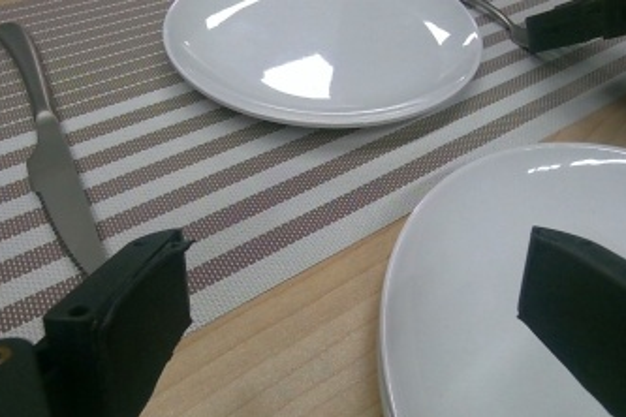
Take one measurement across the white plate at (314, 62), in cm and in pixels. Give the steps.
Physical span ≈ 17.4 cm
Edges: (175, 63), (478, 63)
Apparent span = 478 − 175 = 303 px
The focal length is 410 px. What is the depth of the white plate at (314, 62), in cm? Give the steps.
Distance = focal length × physical span ÷ apparent span = 410 × 17.4 ÷ 303 = 23.5 cm
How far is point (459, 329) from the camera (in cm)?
15.2
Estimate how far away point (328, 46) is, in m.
0.27
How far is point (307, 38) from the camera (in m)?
0.27
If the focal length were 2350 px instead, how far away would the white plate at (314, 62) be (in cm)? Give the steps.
Distance = focal length × physical span ÷ apparent span = 2350 × 17.4 ÷ 303 = 135.0 cm
